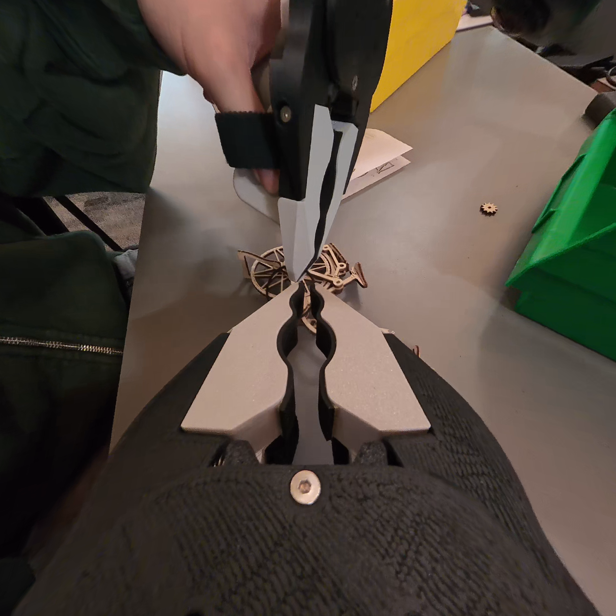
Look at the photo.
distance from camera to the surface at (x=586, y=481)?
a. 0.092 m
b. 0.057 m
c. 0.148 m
c
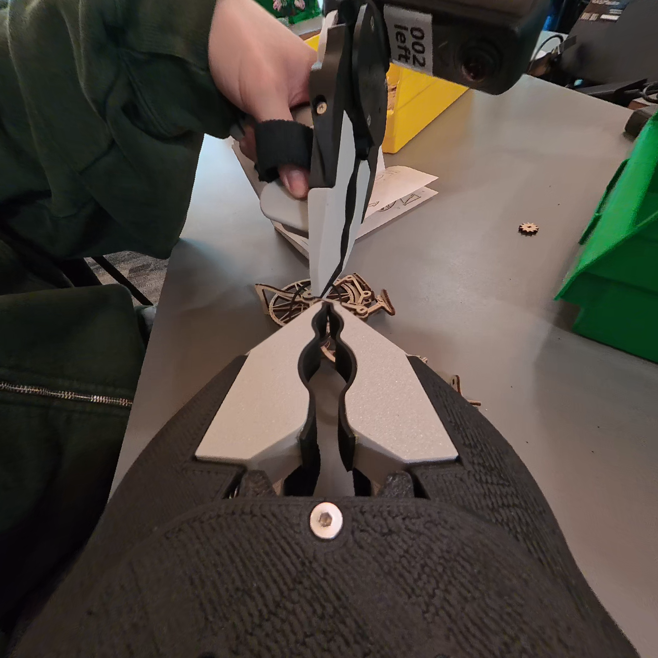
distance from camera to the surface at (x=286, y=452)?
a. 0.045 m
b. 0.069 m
b
